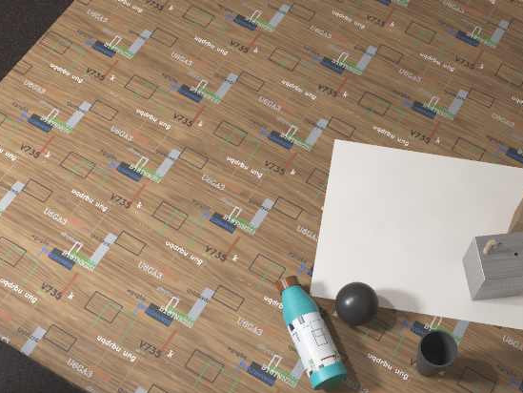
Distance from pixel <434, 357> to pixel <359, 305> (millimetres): 122
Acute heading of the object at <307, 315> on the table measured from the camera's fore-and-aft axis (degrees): 21
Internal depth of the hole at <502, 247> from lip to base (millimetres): 3
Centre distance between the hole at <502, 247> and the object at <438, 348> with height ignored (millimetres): 162
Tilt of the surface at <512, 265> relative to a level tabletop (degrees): 0
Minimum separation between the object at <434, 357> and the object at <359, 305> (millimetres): 68
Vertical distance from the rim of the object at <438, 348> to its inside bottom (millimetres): 68
